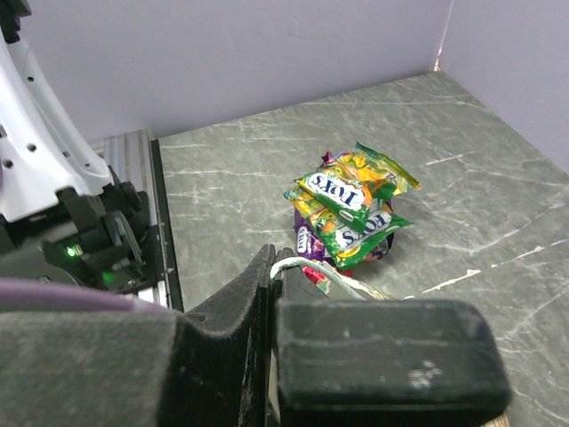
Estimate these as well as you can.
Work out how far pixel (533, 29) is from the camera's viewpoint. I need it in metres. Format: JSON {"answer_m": 0.623}
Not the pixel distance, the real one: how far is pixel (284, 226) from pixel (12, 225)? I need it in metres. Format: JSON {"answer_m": 0.392}
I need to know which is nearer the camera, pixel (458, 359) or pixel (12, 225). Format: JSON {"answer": "pixel (458, 359)"}
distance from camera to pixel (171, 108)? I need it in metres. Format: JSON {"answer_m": 0.743}
